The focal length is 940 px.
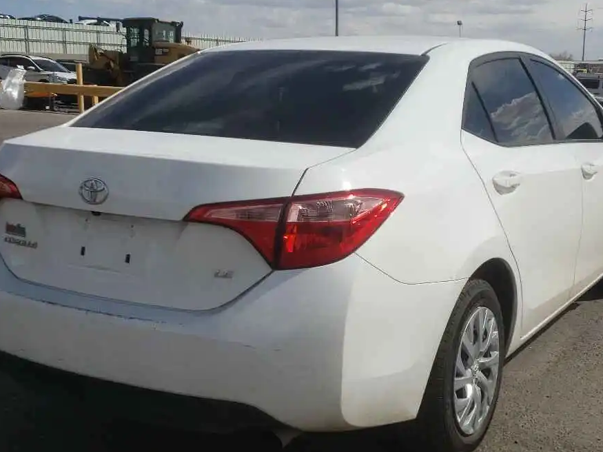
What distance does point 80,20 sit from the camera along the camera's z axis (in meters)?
73.1

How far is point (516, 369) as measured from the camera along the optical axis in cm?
475

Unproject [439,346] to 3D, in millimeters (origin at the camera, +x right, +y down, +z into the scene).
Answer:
(491, 431, 3315)

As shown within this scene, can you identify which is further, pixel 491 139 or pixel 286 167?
pixel 491 139

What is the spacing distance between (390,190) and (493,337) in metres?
0.97

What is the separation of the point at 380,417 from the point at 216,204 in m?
0.90

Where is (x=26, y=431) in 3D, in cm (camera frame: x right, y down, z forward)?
(-114, 85, 391)

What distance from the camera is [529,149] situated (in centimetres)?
423

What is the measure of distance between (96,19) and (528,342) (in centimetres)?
7258

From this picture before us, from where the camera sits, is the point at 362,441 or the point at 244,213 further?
the point at 362,441

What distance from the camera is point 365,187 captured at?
3.03 m

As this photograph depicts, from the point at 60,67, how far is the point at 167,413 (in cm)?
3849

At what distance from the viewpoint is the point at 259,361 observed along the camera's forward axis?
2.88 metres

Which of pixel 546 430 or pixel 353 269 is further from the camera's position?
pixel 546 430

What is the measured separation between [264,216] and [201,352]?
0.46 metres

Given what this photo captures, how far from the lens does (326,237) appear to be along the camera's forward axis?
115 inches

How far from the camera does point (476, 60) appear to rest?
4.16 m

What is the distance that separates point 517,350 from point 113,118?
209 centimetres

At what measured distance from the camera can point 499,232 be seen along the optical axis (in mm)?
3695

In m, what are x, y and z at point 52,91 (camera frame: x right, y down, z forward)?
(-6.52, -3.52, 25.12)

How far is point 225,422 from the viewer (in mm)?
2959
